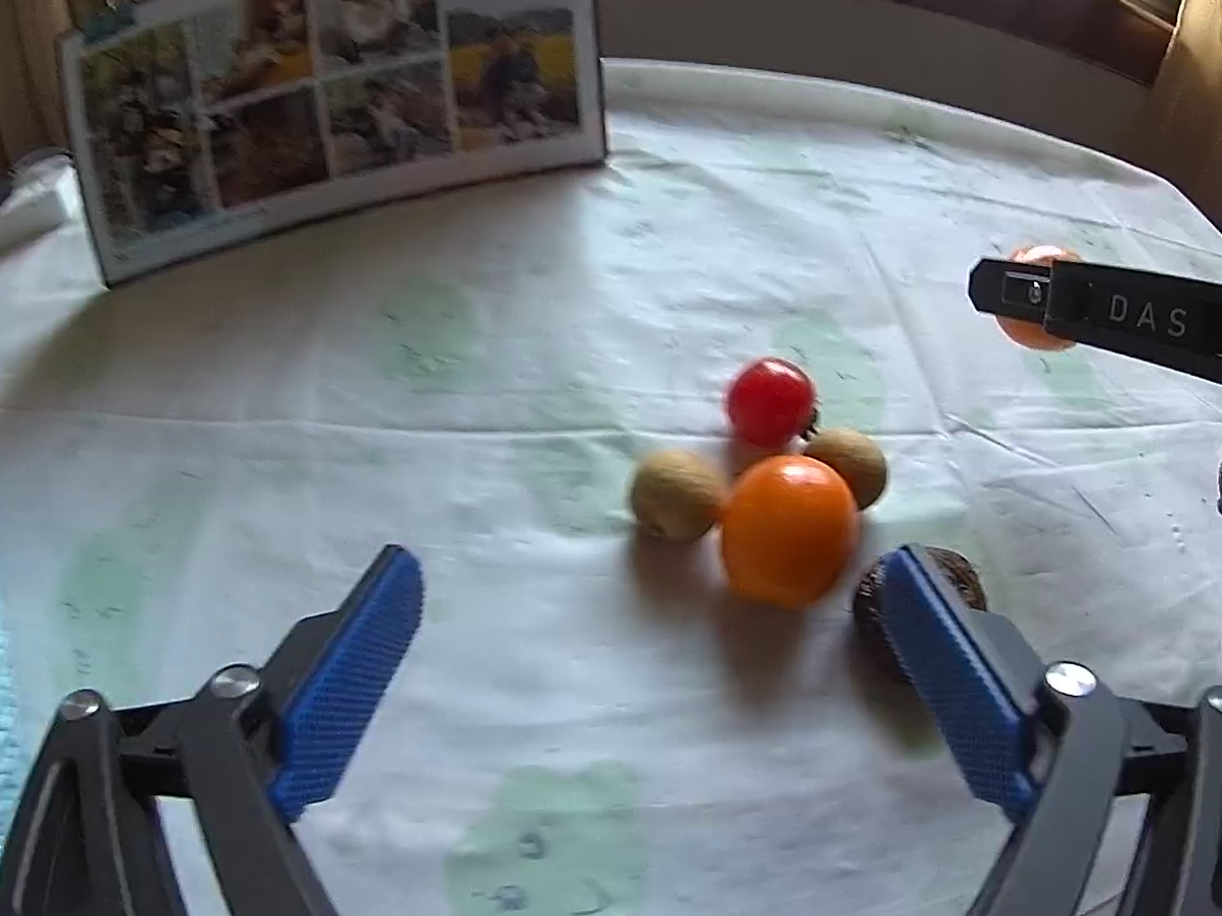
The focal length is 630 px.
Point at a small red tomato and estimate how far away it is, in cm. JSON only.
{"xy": [769, 398], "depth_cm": 19.3}
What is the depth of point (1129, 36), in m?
0.583
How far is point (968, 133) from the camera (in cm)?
40.8
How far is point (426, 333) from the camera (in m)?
0.230
